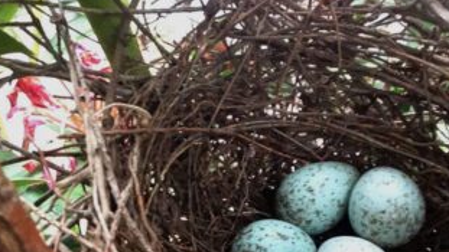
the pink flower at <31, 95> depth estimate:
63.7 centimeters.
